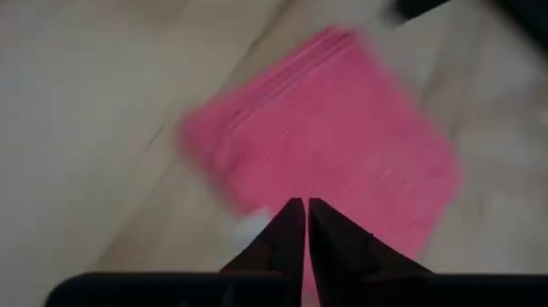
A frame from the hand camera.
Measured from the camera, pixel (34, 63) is 6.3 inches away.
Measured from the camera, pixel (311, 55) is 9.0 inches away.
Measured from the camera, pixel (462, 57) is 11.7 inches away.
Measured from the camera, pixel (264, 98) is 8.0 inches away.
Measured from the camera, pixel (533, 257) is 10.1 inches away.
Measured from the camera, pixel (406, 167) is 9.1 inches away.
